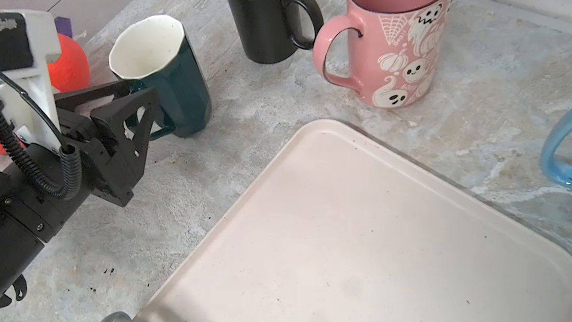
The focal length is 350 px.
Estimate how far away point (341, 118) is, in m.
0.401
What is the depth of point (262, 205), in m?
0.375
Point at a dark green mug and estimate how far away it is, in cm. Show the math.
Position in the image: (151, 57)
Opposite edges: (132, 91), (197, 65)
Apparent size = √((197 - 132)² + (91 - 65)²) = 70 px
Actual size ≈ 7.6 cm
Distance from the camera = focal length · actual size / apparent size = 350 · 7.6 / 70 = 38.0 cm
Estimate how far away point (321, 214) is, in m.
0.352
